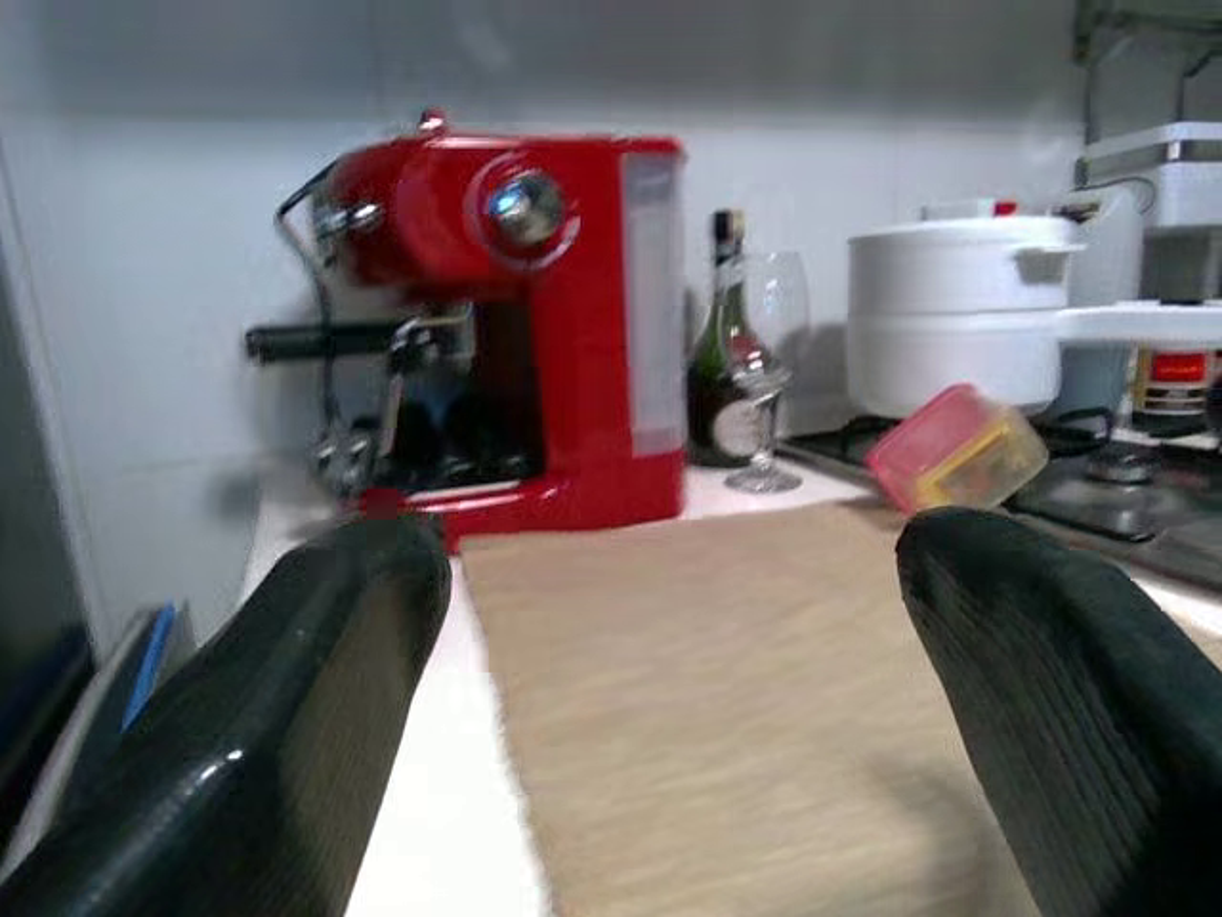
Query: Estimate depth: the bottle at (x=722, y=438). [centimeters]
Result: 70.4 cm
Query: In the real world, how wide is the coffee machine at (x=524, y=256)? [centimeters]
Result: 30.1 cm
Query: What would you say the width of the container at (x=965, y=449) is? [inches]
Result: 3.8 in
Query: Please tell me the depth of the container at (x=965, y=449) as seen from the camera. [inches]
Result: 19.5 in
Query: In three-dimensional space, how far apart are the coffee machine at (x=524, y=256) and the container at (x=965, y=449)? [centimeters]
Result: 31.0 cm
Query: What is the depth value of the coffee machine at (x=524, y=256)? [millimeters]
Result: 496 mm
